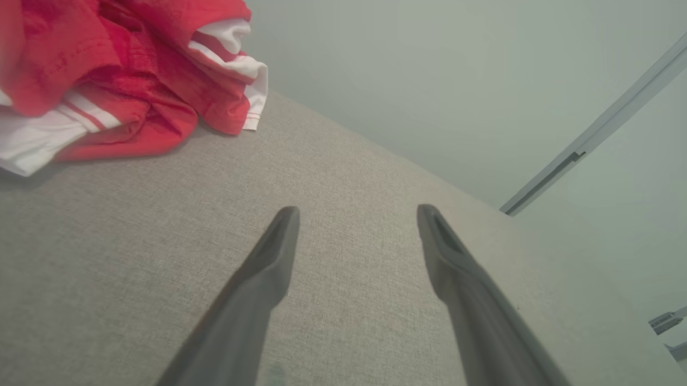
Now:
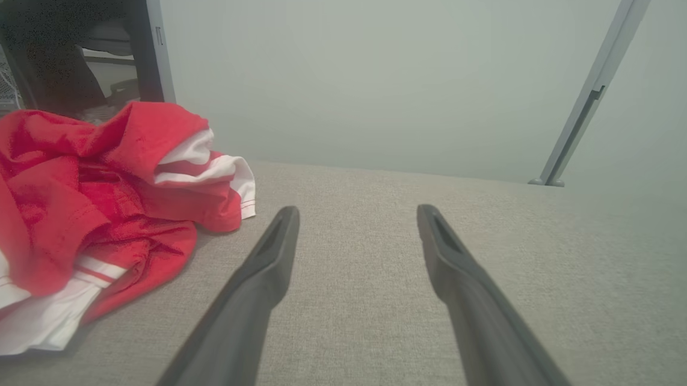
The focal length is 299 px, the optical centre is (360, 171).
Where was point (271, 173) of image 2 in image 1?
[276, 99]
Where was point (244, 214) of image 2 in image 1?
[246, 125]
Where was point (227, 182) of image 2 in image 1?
[244, 84]
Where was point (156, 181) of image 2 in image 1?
[189, 45]
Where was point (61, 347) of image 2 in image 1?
[27, 173]
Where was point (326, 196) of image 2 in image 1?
[325, 142]
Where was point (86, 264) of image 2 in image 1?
[75, 101]
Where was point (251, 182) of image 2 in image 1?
[263, 97]
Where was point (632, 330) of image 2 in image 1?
[552, 352]
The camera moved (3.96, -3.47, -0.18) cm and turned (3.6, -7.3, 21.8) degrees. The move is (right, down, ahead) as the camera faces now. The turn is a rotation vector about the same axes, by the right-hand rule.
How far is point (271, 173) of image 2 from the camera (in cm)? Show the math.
Match in image 1: (276, 99)
Lens distortion: small
Corrected for the turn = (276, 99) rotated by (-3.6, 7.3, -21.8) degrees = (299, 148)
Parallax in x = 299 - 271 = 28 px
Pixels from centre = 299 - 360 = -61 px
Depth = (focal length * move right - pixels from centre * move ahead) / parallax = (299 * 3.96 - (-61) * (-0.18)) / 28 = (1184.04 - 10.98) / 28 = 1173.06 / 28 = 41.9 cm
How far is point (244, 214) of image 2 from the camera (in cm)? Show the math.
Match in image 1: (246, 125)
Lens distortion: small
Corrected for the turn = (246, 125) rotated by (-3.6, 7.3, -21.8) degrees = (282, 182)
Parallax in x = 282 - 244 = 38 px
Pixels from centre = 282 - 360 = -78 px
Depth = (focal length * move right - pixels from centre * move ahead) / parallax = (299 * 3.96 - (-78) * (-0.18)) / 38 = (1184.04 - 14.04) / 38 = 1170 / 38 = 30.8 cm
